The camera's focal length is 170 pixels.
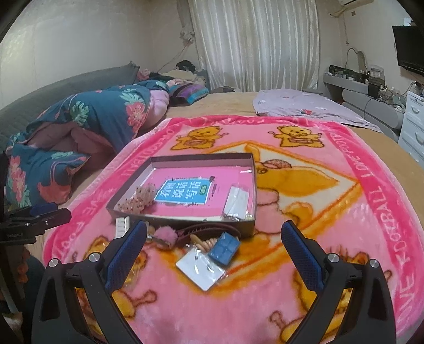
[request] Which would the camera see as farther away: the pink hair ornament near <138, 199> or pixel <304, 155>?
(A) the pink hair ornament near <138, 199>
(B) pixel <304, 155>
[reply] B
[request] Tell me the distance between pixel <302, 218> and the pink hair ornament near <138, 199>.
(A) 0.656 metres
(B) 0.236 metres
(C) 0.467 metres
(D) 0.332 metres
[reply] D
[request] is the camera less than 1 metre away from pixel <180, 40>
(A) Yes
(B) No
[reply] B
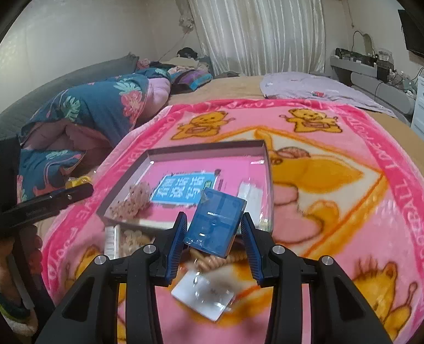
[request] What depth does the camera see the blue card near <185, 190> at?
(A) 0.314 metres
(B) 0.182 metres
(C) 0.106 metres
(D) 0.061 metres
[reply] A
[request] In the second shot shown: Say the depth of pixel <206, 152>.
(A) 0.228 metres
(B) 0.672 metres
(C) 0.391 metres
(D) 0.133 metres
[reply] C
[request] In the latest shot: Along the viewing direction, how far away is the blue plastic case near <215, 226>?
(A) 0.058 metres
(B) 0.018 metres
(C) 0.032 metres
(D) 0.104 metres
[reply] D
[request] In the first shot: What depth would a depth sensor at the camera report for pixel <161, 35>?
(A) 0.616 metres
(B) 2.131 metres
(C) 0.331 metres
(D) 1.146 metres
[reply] B
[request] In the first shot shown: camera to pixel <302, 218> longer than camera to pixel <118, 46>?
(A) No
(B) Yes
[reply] A
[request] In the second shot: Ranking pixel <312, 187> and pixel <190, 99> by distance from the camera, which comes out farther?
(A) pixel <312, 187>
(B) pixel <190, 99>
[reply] B
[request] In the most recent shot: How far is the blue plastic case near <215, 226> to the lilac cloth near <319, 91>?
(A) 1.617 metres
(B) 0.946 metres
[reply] B
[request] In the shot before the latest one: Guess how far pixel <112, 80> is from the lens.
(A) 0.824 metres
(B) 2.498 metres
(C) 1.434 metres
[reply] C
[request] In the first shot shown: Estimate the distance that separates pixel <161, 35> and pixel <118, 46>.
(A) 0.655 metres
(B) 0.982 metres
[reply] B
